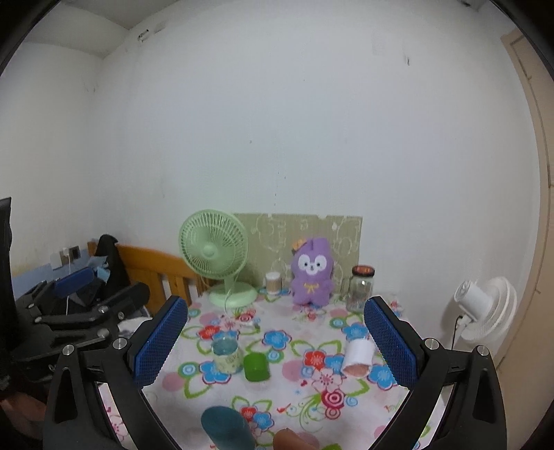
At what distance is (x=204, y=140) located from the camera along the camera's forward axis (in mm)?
746

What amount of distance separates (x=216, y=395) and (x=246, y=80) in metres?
0.981

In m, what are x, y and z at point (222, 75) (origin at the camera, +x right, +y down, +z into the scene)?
(-0.215, -0.656, 0.666)

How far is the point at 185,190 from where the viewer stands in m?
0.811

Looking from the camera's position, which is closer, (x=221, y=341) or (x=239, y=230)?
(x=221, y=341)

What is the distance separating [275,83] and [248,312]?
0.814 m

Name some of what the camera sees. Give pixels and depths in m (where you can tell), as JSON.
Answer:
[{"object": "white cup", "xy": [358, 353], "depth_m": 0.370}, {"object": "white floor fan", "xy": [485, 307]}]

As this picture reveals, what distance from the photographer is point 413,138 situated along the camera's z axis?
583 millimetres

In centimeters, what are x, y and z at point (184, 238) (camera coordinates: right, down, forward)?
(-27.8, 0.4, 60.9)

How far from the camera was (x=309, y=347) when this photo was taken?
48.4 centimetres

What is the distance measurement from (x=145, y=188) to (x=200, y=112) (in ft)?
1.436

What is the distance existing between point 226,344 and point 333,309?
1.257ft

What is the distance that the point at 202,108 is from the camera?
0.716m

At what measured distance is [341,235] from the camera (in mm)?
724

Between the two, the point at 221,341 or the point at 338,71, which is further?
the point at 338,71

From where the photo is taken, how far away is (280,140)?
2.269 feet

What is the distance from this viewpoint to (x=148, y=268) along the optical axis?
2.962 feet

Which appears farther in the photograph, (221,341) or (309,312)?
(309,312)
